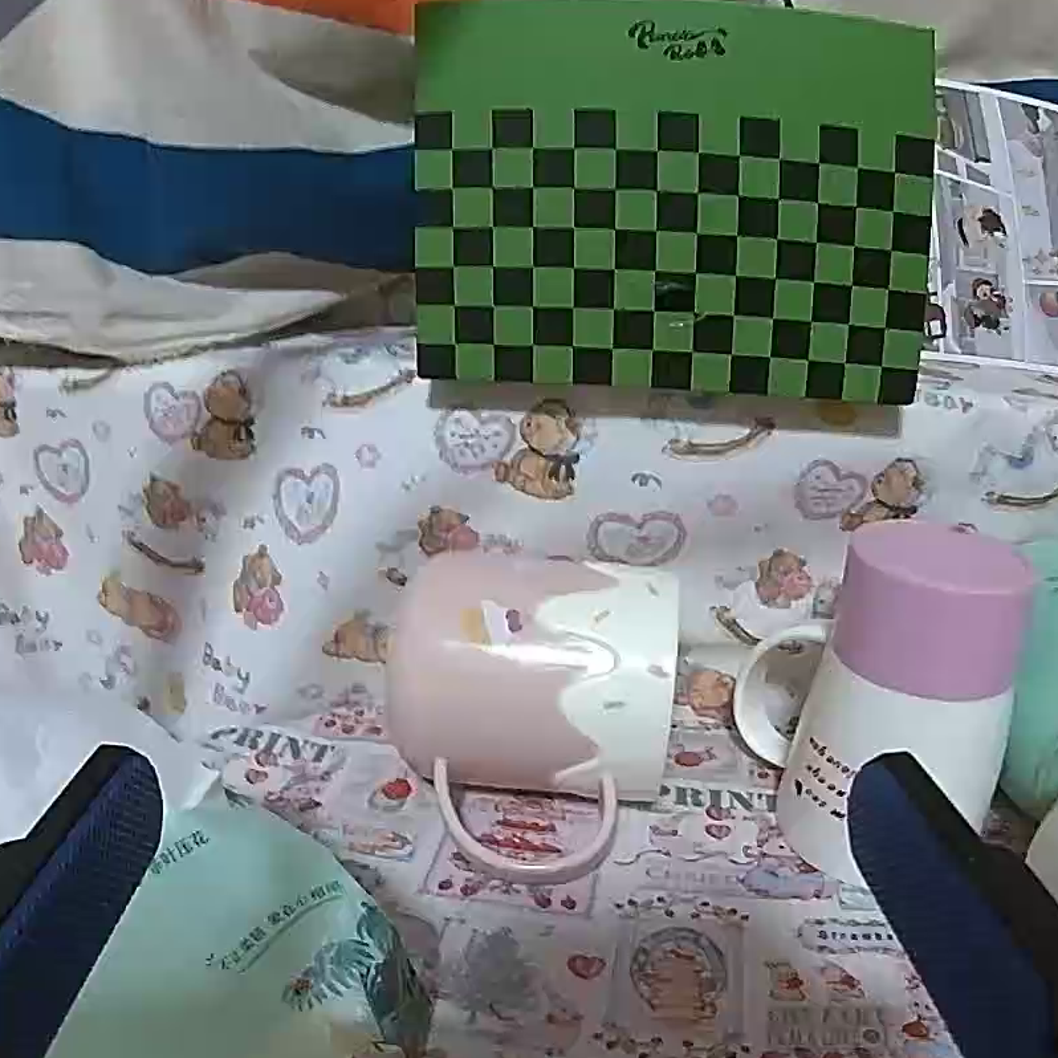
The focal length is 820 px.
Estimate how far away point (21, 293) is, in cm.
29.8
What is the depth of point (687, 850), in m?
0.253
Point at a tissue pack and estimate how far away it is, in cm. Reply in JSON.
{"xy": [226, 1038], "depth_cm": 13.7}
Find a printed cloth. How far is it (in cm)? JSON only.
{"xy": [635, 1024], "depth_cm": 18.5}
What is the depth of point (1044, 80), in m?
0.331
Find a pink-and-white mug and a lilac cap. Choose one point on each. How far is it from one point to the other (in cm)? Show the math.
Pink-and-white mug: at (530, 679), depth: about 24.7 cm
Lilac cap: at (900, 679), depth: about 21.4 cm
Difference in the image plane: about 10.7 cm
Depth difference = 24.7 - 21.4 = 3.3 cm
Straight-line distance = sqrt(difference in the image plane^2 + depth difference^2) = sqrt(10.7^2 + 3.3^2) = 11.2 cm
